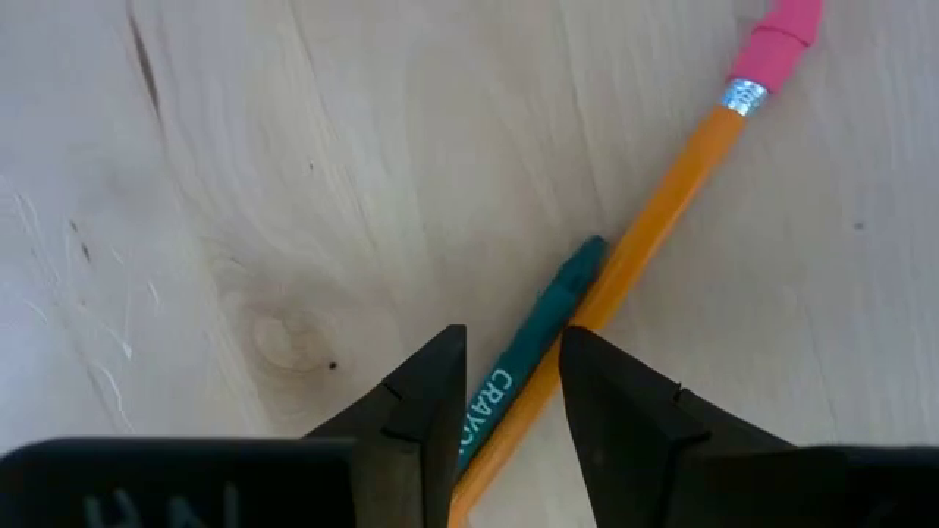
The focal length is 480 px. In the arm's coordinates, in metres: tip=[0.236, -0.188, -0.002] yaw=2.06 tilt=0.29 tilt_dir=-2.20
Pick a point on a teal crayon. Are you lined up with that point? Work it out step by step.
Teal crayon: at (528, 360)
Spot straight below the gripper: (518, 348)
Gap right in the image ≈ 0.003 m
Gap up in the image ≈ -0.003 m
Image right, in the arm's axes = (cos(yaw), sin(yaw)) = (cos(2.06), sin(2.06)) = (-0.470, 0.883)
Image up, in the arm's axes = (-sin(yaw), cos(yaw)) = (-0.883, -0.470)
Move = gap right × image right + gap up × image up = 0.003 × (-0.470, 0.883) + (-0.003) × (-0.883, -0.470) = (0.001, 0.004) m
New position = tip + move = (0.236, -0.188) + (0.001, 0.004) = (0.237, -0.184) m
Length of the move = √(0.001² + 0.004²) = 0.004 m
Lined up (within 0.02 m)? 0.004 < 0.02, so yes
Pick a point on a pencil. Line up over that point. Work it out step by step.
Pencil: at (646, 250)
Spot straight below the gripper: (518, 348)
Gap right in the image ≈ 0.028 m
Gap up in the image ≈ 0.023 m
Image right, in the arm's axes = (cos(yaw), sin(yaw)) = (cos(2.06), sin(2.06)) = (-0.470, 0.883)
Image up, in the arm's axes = (-sin(yaw), cos(yaw)) = (-0.883, -0.470)
Move = gap right × image right + gap up × image up = 0.028 × (-0.470, 0.883) + 0.023 × (-0.883, -0.470) = (-0.033, 0.014) m
New position = tip + move = (0.236, -0.188) + (-0.033, 0.014) = (0.203, -0.174) m
Length of the move = √((-0.033)² + 0.014²) = 0.036 m
Lined up before moving (within 0.02 m)? 0.036 ≥ 0.02, so no
